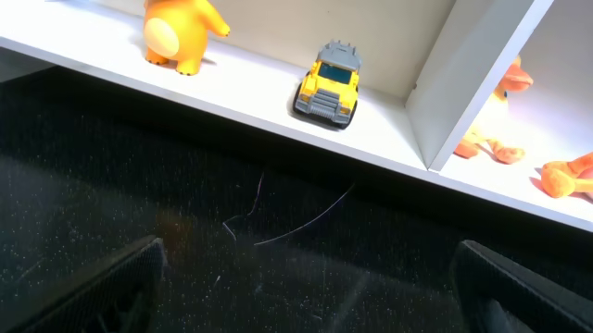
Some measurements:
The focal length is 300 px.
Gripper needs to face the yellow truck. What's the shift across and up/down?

2.3 centimeters to the right, 1.5 centimeters up.

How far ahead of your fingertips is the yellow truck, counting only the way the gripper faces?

23.0 centimeters.

